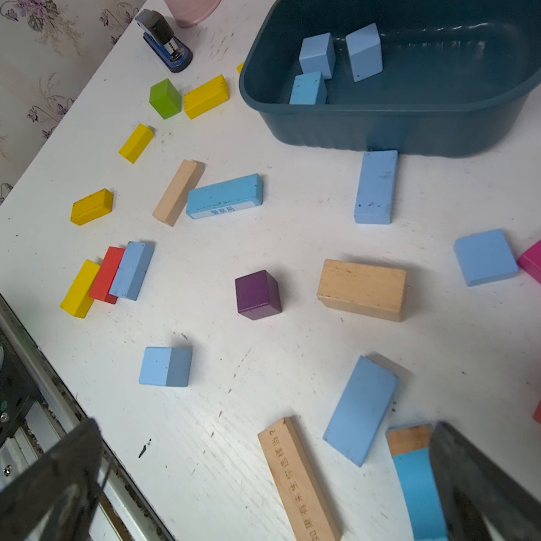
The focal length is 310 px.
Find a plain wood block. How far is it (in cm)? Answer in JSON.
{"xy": [309, 513], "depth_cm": 20.3}
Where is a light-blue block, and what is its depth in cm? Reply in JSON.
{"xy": [367, 394], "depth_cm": 21.3}
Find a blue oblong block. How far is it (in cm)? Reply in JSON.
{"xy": [229, 196], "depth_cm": 32.6}
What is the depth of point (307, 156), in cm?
32.2
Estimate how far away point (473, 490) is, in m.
0.07
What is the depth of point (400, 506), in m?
0.20
